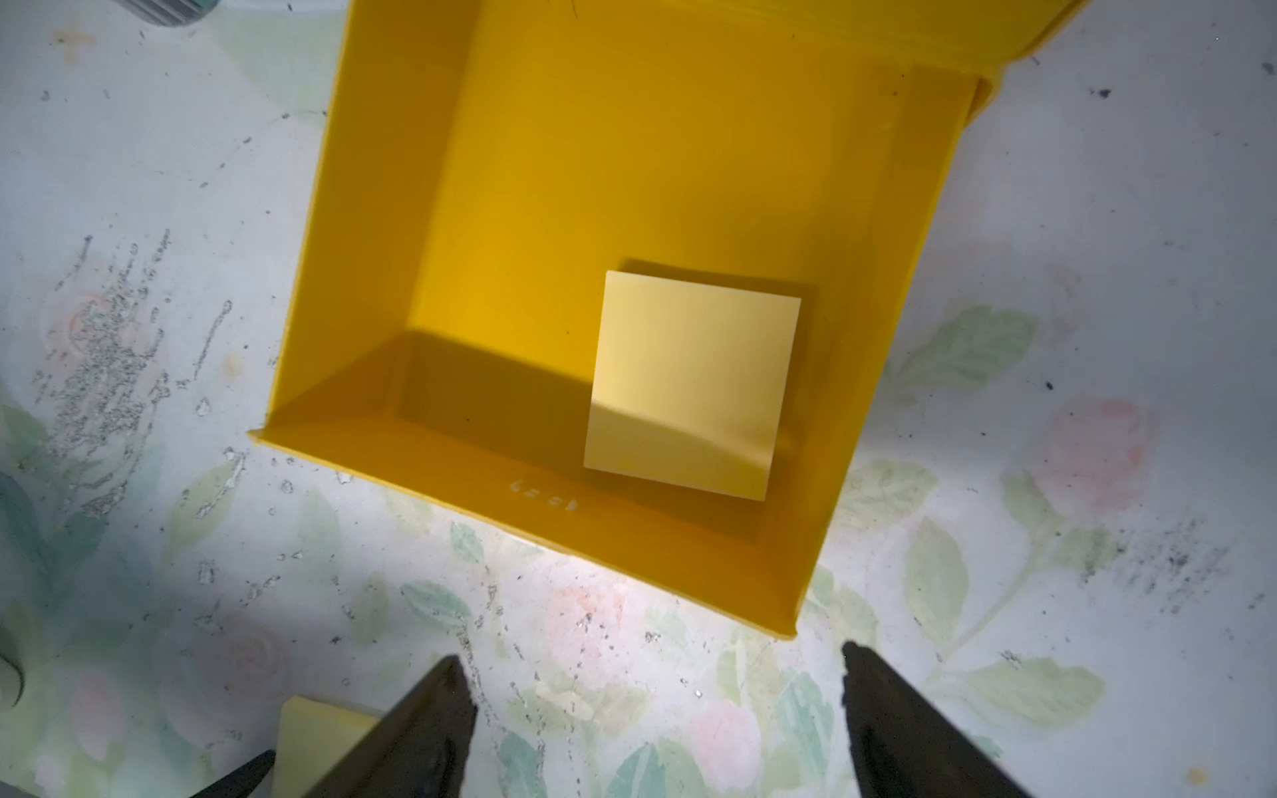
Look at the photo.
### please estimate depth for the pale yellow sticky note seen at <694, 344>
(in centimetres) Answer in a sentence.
The distance from the camera to the pale yellow sticky note seen at <694, 344> is 18.1 cm.

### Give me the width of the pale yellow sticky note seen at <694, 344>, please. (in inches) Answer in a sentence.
The physical width of the pale yellow sticky note seen at <694, 344> comes out to 3.0 in.

